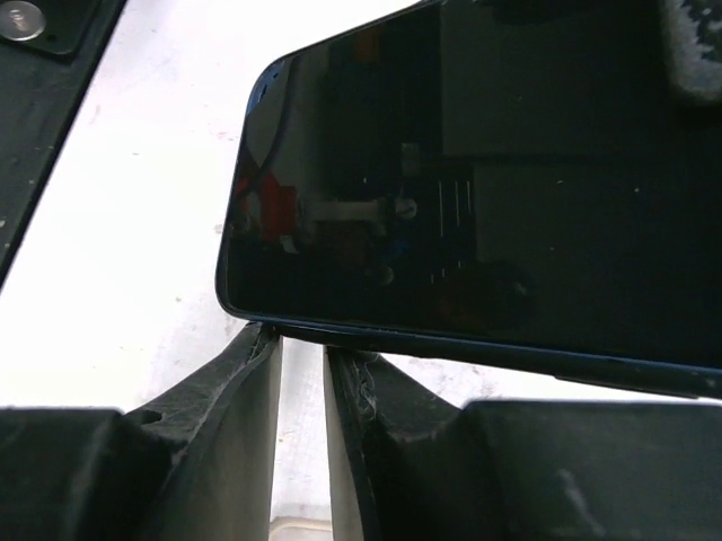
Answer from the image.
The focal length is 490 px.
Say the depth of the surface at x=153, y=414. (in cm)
Estimated at 7.3 centimeters.
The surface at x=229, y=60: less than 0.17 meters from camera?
no
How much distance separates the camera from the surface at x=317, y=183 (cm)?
The camera is 11.8 centimeters from the surface at x=317, y=183.
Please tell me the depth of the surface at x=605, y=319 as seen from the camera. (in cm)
About 7.9 centimeters.
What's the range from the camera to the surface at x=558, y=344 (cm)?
That's 8.3 centimeters.
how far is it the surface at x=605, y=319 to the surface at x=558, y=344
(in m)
About 0.008 meters, straight-line.
